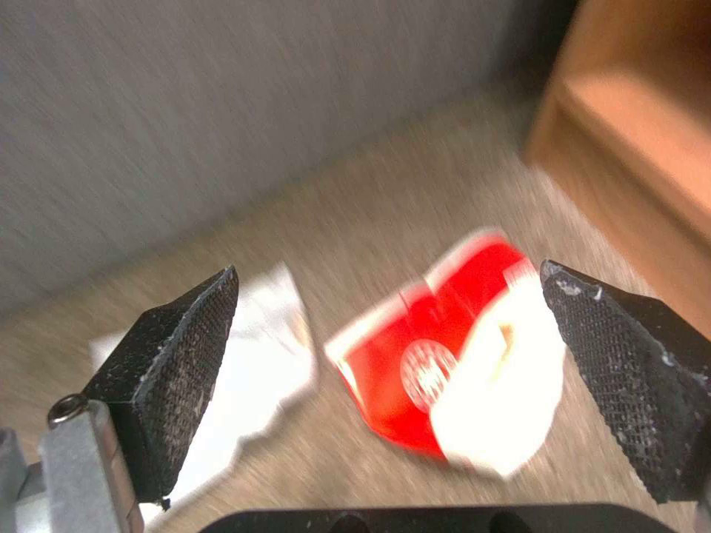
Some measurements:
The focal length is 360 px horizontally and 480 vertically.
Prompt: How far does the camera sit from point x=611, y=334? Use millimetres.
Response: Around 86 mm

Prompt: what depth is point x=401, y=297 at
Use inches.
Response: Around 10.8 in

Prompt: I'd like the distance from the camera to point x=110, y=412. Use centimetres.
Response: Around 6.7 cm

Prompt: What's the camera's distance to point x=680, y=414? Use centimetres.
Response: Around 6.9 cm

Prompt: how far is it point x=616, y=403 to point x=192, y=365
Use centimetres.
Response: Around 10.4 cm

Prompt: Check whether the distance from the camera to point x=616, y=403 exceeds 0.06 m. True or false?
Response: True

